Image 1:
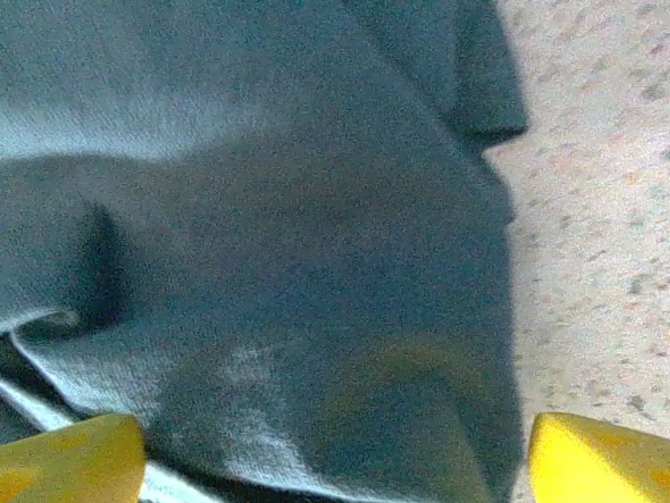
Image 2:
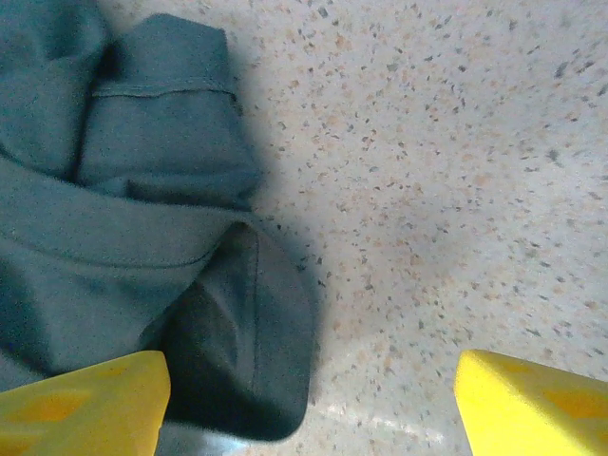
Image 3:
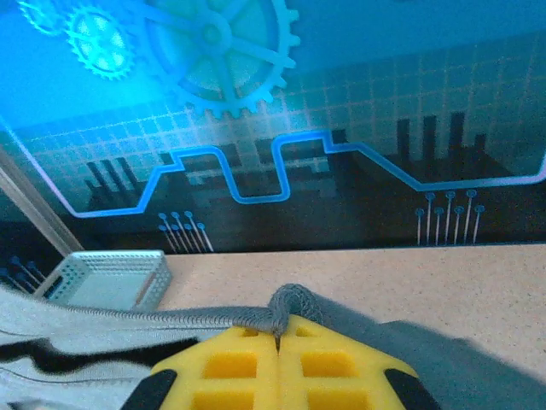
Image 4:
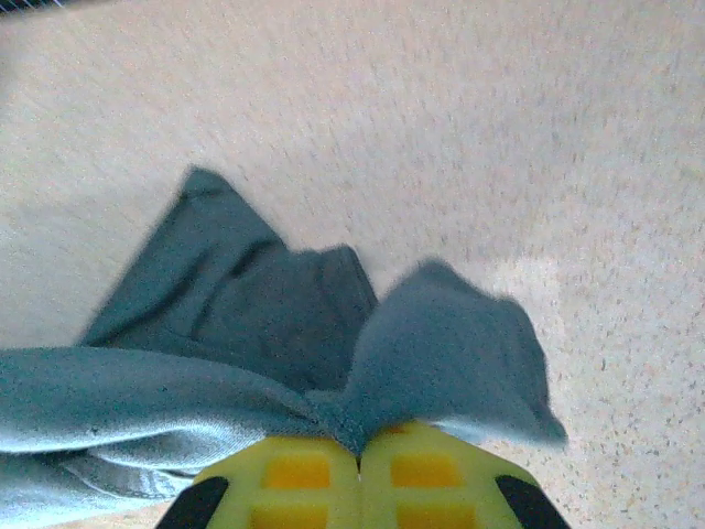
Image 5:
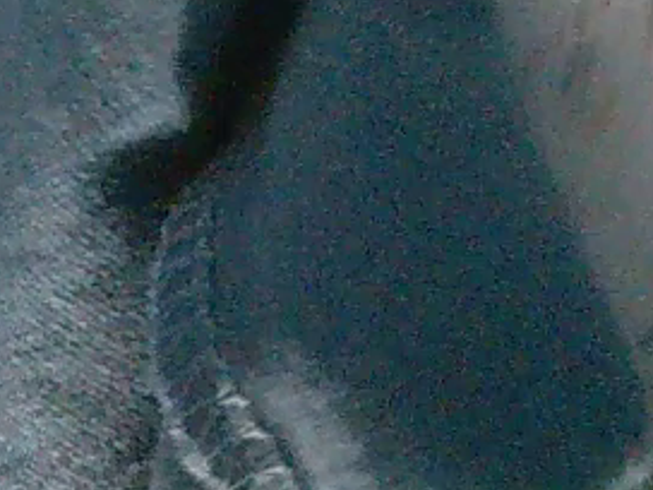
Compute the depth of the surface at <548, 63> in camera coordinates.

Around 8.6cm

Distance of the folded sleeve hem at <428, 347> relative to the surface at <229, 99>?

Around 3.0cm

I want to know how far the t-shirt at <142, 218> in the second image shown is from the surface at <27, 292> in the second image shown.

Around 5.9cm

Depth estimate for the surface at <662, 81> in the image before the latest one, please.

Around 36.2cm

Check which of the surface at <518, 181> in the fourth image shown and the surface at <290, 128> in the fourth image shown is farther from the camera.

The surface at <290, 128> in the fourth image shown

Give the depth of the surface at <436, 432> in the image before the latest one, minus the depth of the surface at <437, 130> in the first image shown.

-4.0cm

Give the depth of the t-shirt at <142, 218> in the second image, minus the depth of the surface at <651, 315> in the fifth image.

4.4cm

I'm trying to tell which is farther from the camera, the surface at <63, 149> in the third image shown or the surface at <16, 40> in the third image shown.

The surface at <63, 149> in the third image shown

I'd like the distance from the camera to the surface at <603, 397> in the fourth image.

Around 31.3cm

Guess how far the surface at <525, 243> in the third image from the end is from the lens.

Around 66.4cm

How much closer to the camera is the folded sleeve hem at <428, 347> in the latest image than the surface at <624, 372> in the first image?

5.9cm

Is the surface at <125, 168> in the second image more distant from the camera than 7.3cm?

Yes

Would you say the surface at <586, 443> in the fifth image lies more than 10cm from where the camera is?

No

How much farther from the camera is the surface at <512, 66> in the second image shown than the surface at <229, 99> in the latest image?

5.2cm

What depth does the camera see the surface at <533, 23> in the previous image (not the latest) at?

Around 39.8cm

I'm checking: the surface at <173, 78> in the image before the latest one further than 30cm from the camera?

Yes

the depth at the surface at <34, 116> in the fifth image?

Around 9.2cm

